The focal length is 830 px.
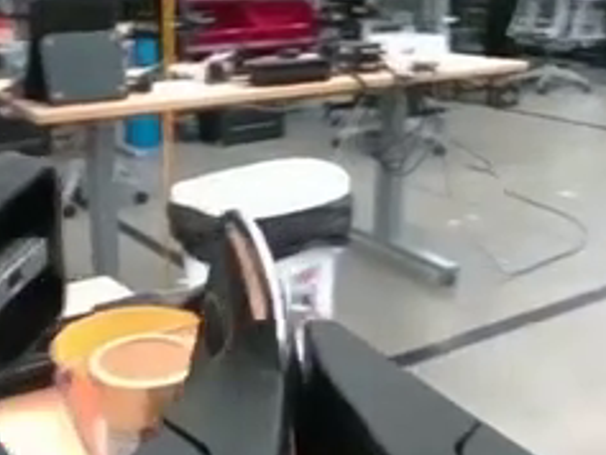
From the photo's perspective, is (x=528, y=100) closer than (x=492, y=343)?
No

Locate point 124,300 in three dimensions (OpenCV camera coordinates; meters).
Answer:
(-0.155, 0.062, 0.704)

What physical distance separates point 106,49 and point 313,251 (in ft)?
2.546

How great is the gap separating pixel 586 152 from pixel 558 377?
98.64 inches

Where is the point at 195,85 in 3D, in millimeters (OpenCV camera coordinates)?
(-313, -410, 2368)

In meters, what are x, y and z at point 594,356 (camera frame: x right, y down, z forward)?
(0.823, 0.367, 2.482)

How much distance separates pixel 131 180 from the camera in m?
3.873

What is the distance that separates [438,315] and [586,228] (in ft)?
3.556

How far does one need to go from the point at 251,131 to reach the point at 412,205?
1.186 metres

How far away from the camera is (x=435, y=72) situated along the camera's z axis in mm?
2613

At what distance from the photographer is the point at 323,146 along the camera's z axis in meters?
4.368

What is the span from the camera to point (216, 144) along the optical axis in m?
4.493

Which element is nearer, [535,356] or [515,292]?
[535,356]

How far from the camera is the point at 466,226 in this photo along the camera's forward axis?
3483 millimetres

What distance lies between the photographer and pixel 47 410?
57.5 cm

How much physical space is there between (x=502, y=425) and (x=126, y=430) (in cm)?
187.4

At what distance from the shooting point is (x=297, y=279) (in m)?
2.023

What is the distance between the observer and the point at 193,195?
1939 mm

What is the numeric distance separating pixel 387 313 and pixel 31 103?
1.293 meters

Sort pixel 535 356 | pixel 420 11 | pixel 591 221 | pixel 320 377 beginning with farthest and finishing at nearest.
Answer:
1. pixel 420 11
2. pixel 591 221
3. pixel 535 356
4. pixel 320 377

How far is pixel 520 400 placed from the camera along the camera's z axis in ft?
7.358

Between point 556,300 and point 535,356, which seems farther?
point 556,300

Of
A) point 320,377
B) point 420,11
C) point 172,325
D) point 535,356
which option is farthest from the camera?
point 420,11
